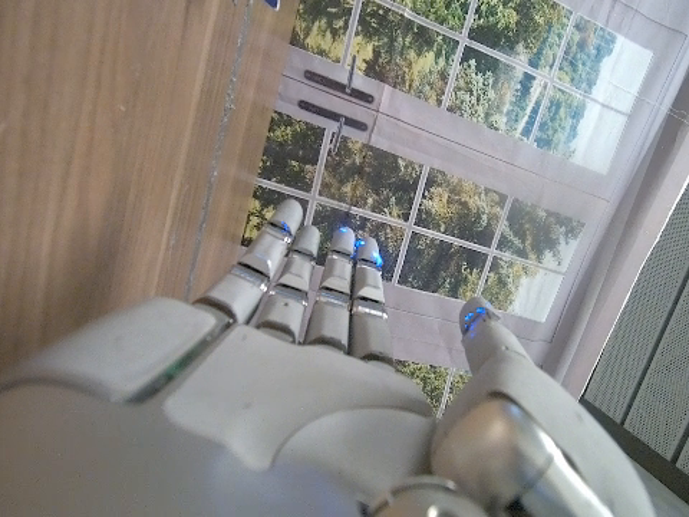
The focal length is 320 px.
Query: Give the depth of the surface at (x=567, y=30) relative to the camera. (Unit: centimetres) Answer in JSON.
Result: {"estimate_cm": 56.9}
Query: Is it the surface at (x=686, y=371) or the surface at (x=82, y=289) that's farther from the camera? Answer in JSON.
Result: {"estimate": "surface at (x=686, y=371)"}
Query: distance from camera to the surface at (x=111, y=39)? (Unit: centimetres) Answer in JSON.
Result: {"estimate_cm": 15.0}
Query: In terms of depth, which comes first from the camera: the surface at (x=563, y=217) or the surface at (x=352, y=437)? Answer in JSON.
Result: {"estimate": "surface at (x=352, y=437)"}
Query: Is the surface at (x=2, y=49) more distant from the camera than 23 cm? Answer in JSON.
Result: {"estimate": false}
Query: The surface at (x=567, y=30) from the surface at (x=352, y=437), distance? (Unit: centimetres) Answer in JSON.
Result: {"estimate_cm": 78.1}
